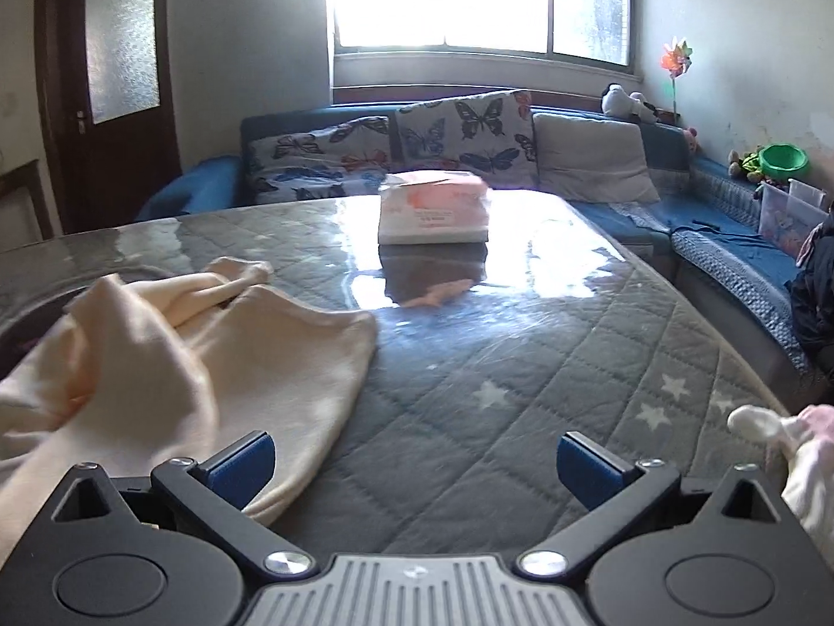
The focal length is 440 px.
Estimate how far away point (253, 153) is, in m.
1.691
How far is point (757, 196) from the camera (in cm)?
143.1
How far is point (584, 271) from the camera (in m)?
0.410
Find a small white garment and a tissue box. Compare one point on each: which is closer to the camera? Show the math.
Small white garment: pixel (145, 375), depth ≈ 21.3 cm
Tissue box: pixel (426, 205), depth ≈ 43.2 cm
Comparison: 21.3 < 43.2
Closer to the camera: small white garment
